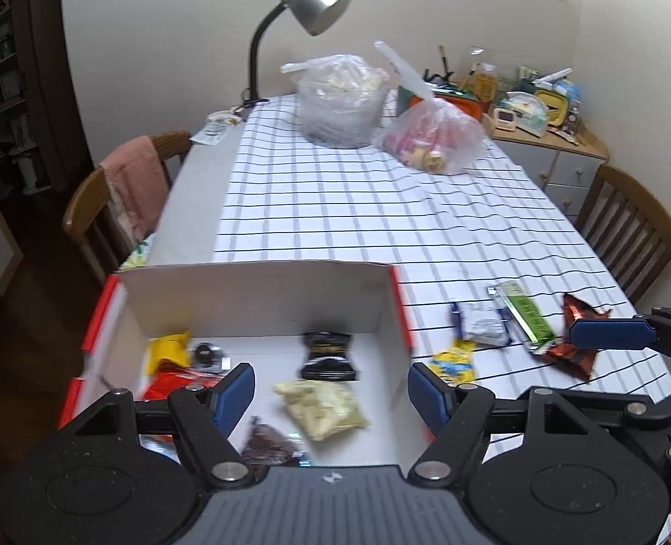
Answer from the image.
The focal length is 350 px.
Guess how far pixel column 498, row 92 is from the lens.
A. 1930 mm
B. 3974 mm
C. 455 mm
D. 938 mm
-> D
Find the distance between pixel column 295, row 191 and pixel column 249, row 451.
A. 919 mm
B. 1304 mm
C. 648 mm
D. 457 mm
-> D
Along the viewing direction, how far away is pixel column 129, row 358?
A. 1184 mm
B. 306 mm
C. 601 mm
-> B
